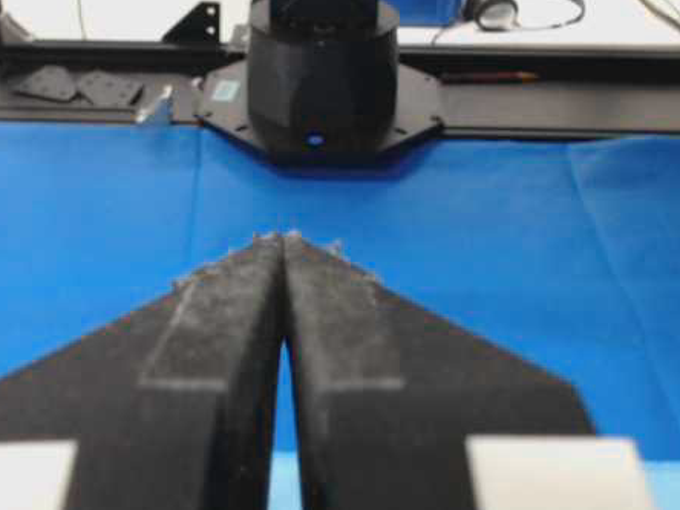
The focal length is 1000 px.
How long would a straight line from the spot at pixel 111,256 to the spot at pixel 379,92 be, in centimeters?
23.1 cm
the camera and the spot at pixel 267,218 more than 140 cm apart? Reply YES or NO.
NO
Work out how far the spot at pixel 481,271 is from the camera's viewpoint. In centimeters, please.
63.3 cm
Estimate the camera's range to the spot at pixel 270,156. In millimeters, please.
714 mm
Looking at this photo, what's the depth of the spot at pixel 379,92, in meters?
0.725 m
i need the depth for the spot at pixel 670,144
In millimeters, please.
792 mm
